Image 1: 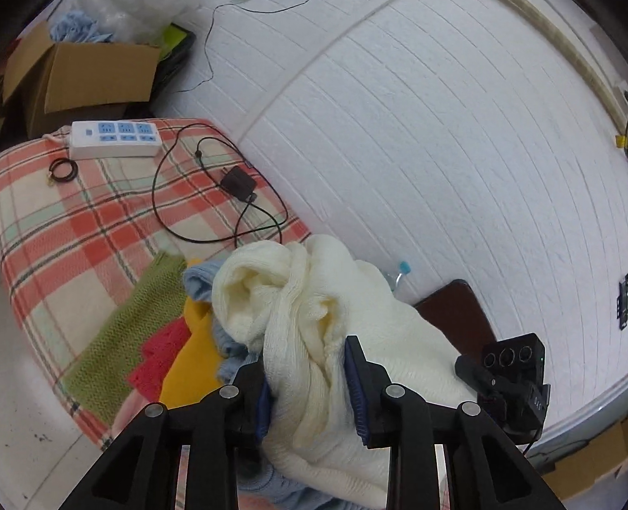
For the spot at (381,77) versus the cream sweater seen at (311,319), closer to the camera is the cream sweater seen at (311,319).
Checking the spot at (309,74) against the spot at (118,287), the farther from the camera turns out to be the spot at (309,74).
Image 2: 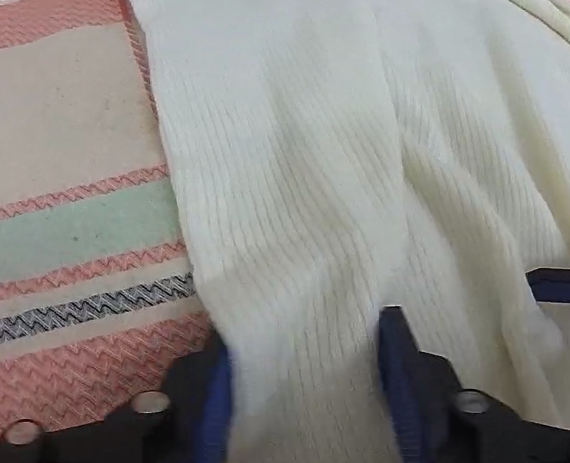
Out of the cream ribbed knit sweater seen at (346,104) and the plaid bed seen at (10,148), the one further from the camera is the cream ribbed knit sweater.
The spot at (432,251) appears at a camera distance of 6 inches.
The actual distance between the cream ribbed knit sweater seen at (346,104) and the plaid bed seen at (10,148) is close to 5 inches.
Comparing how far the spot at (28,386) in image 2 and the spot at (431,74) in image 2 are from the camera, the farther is the spot at (431,74) in image 2.
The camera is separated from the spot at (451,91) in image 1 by 20 inches.
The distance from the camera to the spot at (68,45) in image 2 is 6 inches.
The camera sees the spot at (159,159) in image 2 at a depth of 6 inches.
